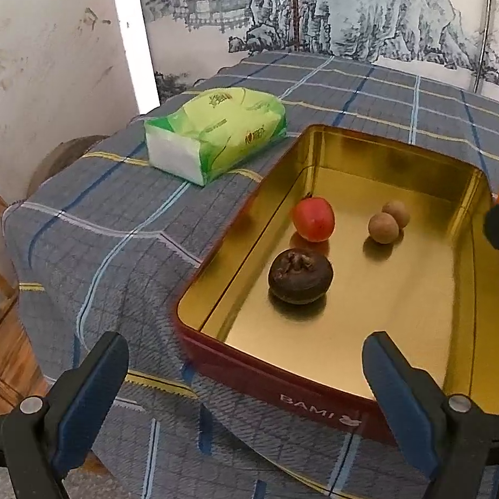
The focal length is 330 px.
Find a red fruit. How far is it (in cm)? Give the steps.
Pixel: (312, 216)
Endpoints: (305, 198), (323, 241)
Size in the image = sqrt((323 - 305)^2 + (241 - 198)^2) = 47 px
Real size ≈ 3.5 cm
Depth = focal length * real size / size in the image = 330 * 3.5 / 47 = 24.6 cm
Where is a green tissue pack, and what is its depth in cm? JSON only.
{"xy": [195, 143], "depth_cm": 28.6}
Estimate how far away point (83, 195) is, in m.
0.322
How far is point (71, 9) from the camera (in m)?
0.685
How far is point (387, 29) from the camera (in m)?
0.641
